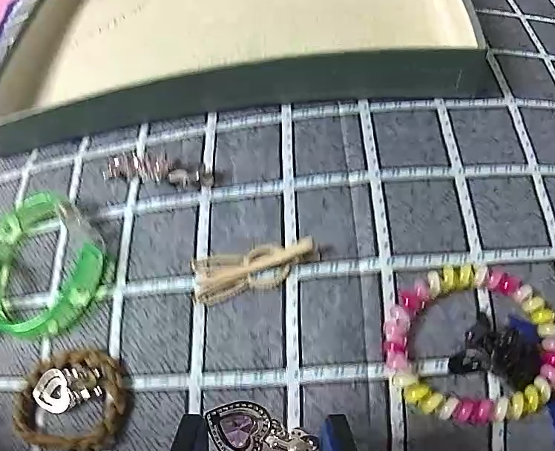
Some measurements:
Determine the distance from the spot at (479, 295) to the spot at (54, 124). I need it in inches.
9.1 inches

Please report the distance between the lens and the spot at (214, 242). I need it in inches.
7.8 inches

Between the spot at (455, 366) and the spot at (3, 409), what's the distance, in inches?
7.9 inches

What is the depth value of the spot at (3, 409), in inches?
6.9 inches

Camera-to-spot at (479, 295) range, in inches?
6.6 inches

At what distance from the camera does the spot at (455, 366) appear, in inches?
5.9 inches

